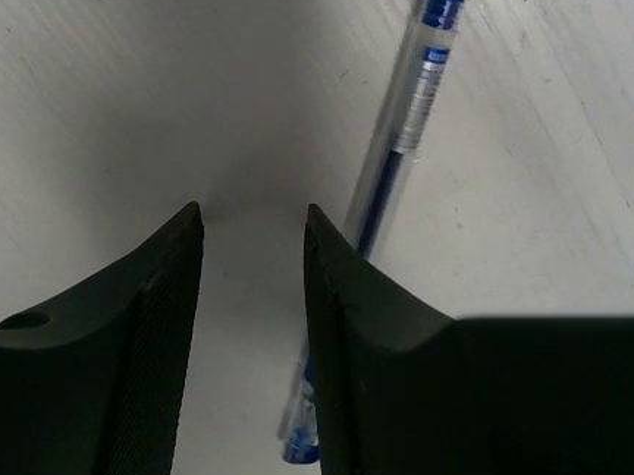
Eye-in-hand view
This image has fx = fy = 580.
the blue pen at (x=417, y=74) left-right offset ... 39 millimeters right.
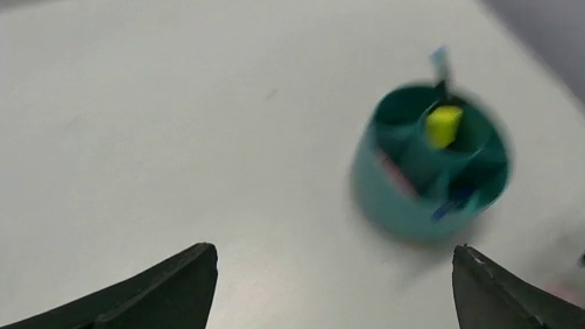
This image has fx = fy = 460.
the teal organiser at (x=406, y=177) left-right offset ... 60 millimeters right.
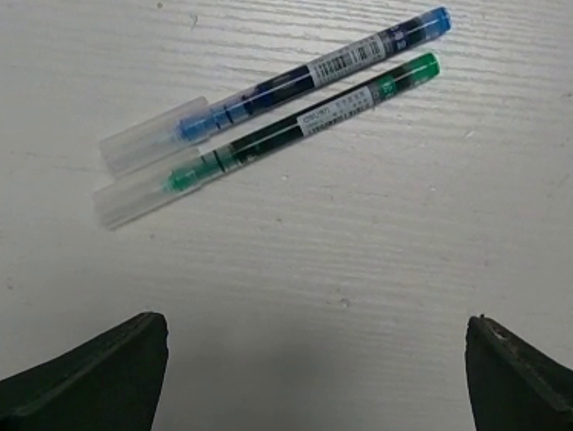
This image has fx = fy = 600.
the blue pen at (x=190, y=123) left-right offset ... 50 millimeters left.
